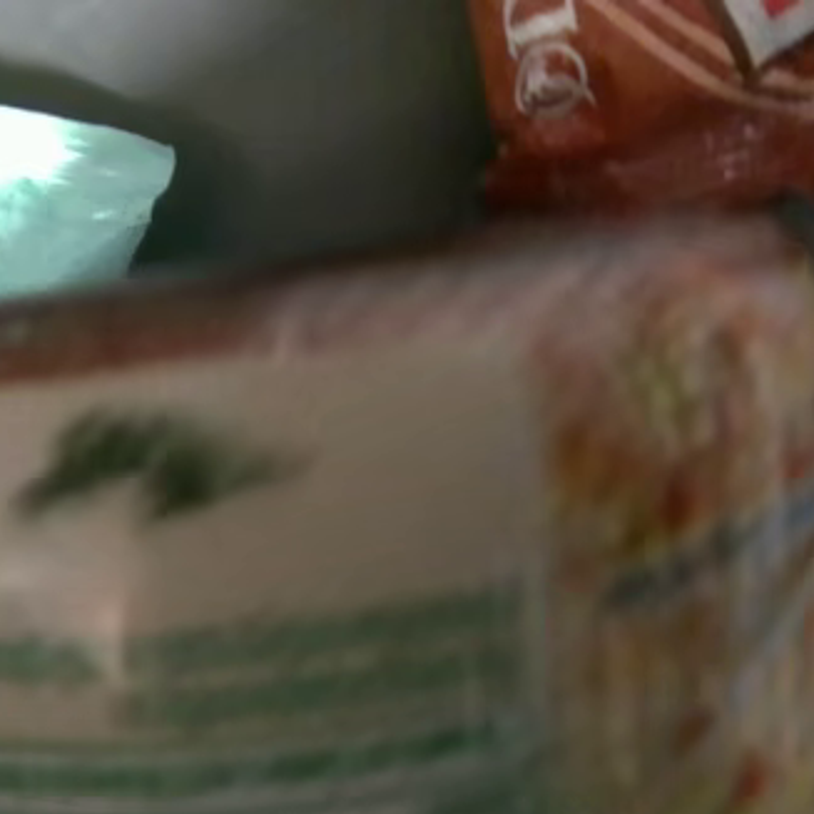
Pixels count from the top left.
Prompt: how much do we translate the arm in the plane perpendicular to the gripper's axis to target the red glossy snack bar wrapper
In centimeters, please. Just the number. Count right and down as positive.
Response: [+2.7, -6.8]

